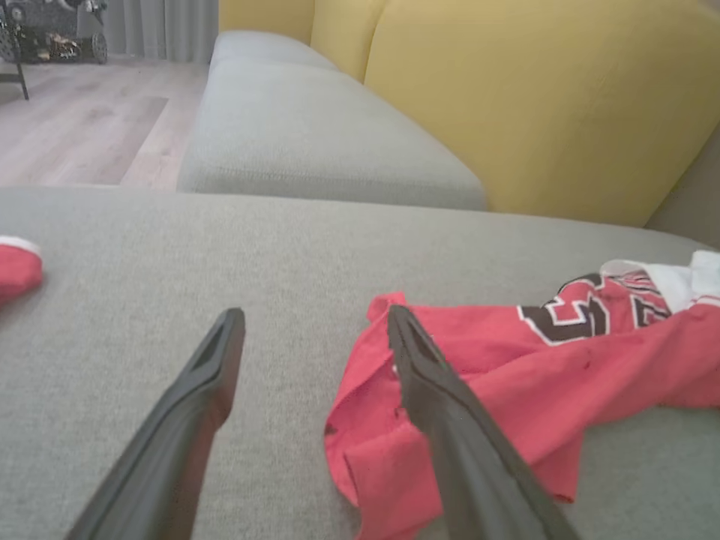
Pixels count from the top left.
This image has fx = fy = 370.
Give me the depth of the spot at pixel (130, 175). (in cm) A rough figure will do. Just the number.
118
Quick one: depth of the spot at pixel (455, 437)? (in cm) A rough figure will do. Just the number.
7
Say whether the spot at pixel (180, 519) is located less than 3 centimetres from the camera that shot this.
no
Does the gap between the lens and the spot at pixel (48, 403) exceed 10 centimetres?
yes
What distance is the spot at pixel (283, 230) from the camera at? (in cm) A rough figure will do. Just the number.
34
